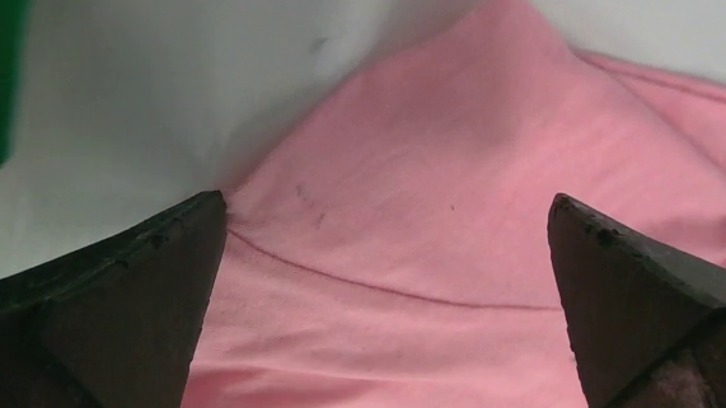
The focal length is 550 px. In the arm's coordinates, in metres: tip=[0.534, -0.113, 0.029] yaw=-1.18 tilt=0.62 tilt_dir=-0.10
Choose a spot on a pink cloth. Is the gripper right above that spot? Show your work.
Pink cloth: pixel (387, 319)
Going straight down, the gripper lands at: (365, 182)
Gap right in the picture: about 0.008 m
Gap up in the picture: about -0.052 m
Picture right, in the arm's axes = (cos(yaw), sin(yaw)) = (cos(-1.18), sin(-1.18)) = (0.381, -0.925)
Picture up, in the arm's axes = (-sin(yaw), cos(yaw)) = (0.925, 0.381)
Move = gap right * picture right + gap up * picture up = 0.008 * (0.381, -0.925) + (-0.052) * (0.925, 0.381) = (-0.045, -0.027) m
Goal = tip + move = (0.534, -0.113) + (-0.045, -0.027) = (0.489, -0.140) m
Length of the move = sqrt((-0.045)^2 + (-0.027)^2) = 0.052 m
Lined up (within 0.02 m)? 0.052 >= 0.02, so no
